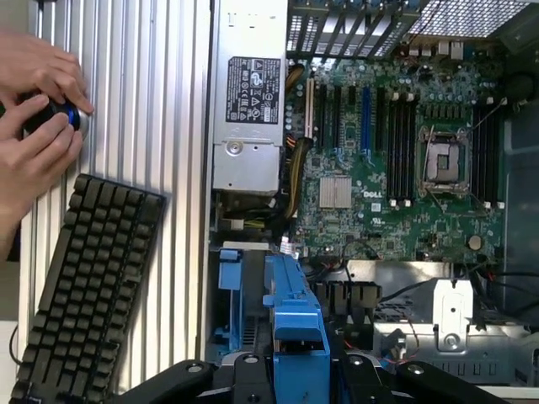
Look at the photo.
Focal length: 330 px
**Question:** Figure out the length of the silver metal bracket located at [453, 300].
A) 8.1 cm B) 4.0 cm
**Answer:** A

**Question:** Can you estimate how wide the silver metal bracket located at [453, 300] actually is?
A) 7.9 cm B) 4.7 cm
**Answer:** B

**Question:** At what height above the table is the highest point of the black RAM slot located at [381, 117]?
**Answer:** 1.6 cm

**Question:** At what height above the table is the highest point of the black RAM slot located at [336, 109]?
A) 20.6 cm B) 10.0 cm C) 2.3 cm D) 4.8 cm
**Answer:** C

